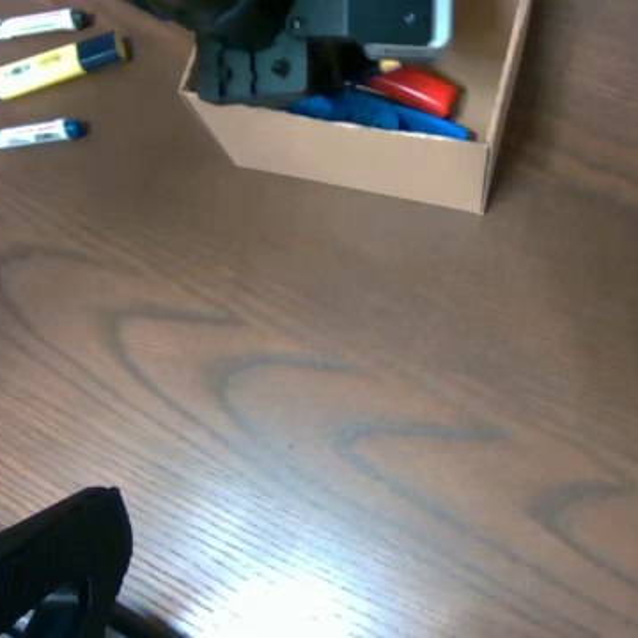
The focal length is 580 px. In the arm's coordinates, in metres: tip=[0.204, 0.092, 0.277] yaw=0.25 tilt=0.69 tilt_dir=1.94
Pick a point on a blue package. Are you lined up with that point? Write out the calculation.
Blue package: pixel (353, 107)
Going straight down, the gripper lands at: (438, 482)
Offset right in the picture ≈ -0.055 m
Offset up in the picture ≈ 0.250 m
Picture right, in the arm's axes = (cos(yaw), sin(yaw)) = (cos(0.25), sin(0.25)) = (0.969, 0.247)
Picture up, in the arm's axes = (-sin(yaw), cos(yaw)) = (-0.247, 0.969)
Move = offset right × picture right + offset up × picture up = -0.055 × (0.969, 0.247) + 0.250 × (-0.247, 0.969) = (-0.115, 0.229) m
Goal = tip + move = (0.204, 0.092) + (-0.115, 0.229) = (0.089, 0.321) m
Length of the move = √((-0.115)² + 0.229²) = 0.256 m
Lined up (within 0.02 m)? 0.256 ≥ 0.02, so no
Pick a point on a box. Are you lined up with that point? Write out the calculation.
Box: pixel (427, 169)
Going straight down, the gripper lands at: (438, 482)
Offset right in the picture ≈ -0.002 m
Offset up in the picture ≈ 0.189 m
Picture right, in the arm's axes = (cos(yaw), sin(yaw)) = (cos(0.25), sin(0.25)) = (0.969, 0.247)
Picture up, in the arm's axes = (-sin(yaw), cos(yaw)) = (-0.247, 0.969)
Move = offset right × picture right + offset up × picture up = -0.002 × (0.969, 0.247) + 0.189 × (-0.247, 0.969) = (-0.049, 0.183) m
Goal = tip + move = (0.204, 0.092) + (-0.049, 0.183) = (0.155, 0.275) m
Length of the move = √((-0.049)² + 0.183²) = 0.189 m
Lined up (within 0.02 m)? 0.189 ≥ 0.02, so no
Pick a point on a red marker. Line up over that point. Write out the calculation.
Red marker: pixel (408, 85)
Going straight down, the gripper lands at: (438, 482)
Offset right in the picture ≈ -0.016 m
Offset up in the picture ≈ 0.265 m
Picture right, in the arm's axes = (cos(yaw), sin(yaw)) = (cos(0.25), sin(0.25)) = (0.969, 0.247)
Picture up, in the arm's axes = (-sin(yaw), cos(yaw)) = (-0.247, 0.969)
Move = offset right × picture right + offset up × picture up = -0.016 × (0.969, 0.247) + 0.265 × (-0.247, 0.969) = (-0.081, 0.253) m
Goal = tip + move = (0.204, 0.092) + (-0.081, 0.253) = (0.123, 0.345) m
Length of the move = √((-0.081)² + 0.253²) = 0.266 m
Lined up already (within 0.02 m)? 0.266 ≥ 0.02, so no
